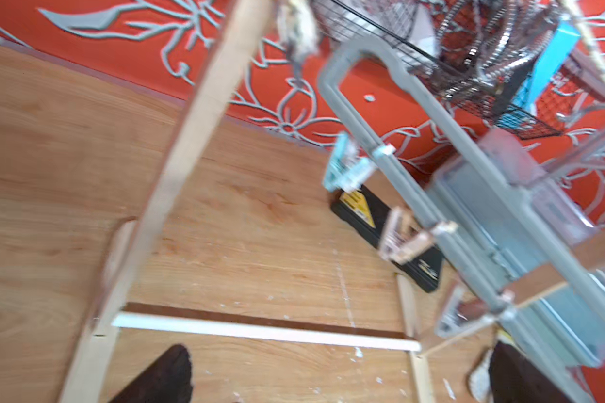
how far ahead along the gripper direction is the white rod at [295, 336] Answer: 0.226 m
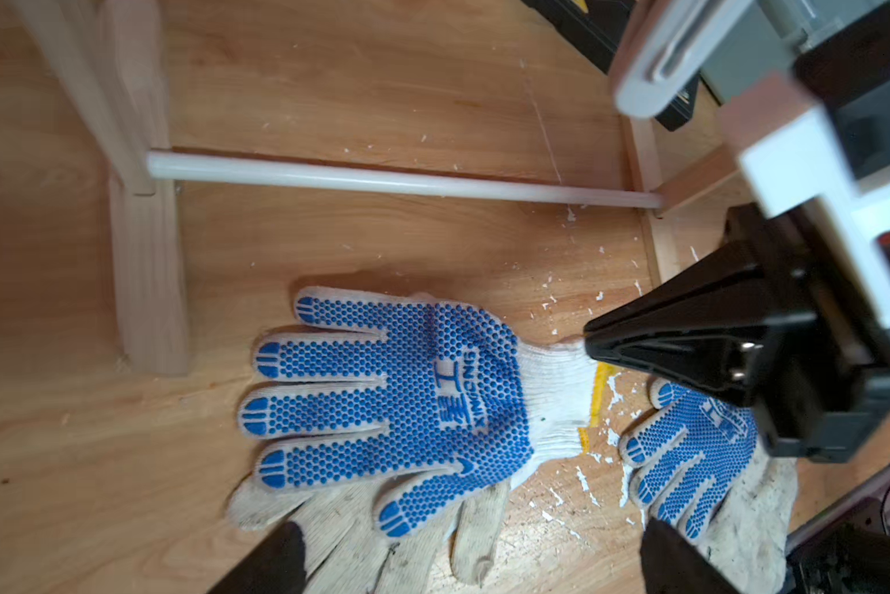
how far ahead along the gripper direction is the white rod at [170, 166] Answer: 0.171 m
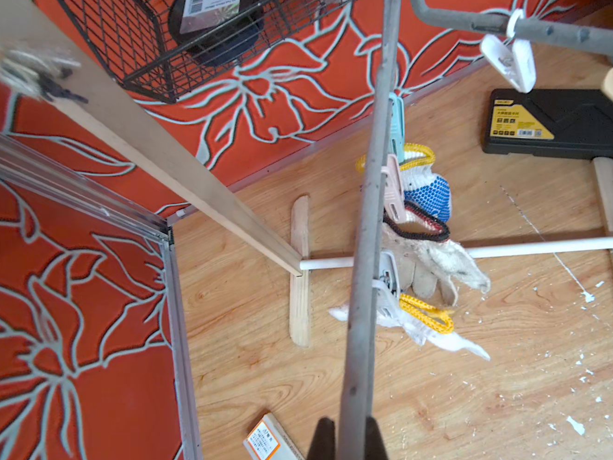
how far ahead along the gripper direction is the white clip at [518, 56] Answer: 0.185 m
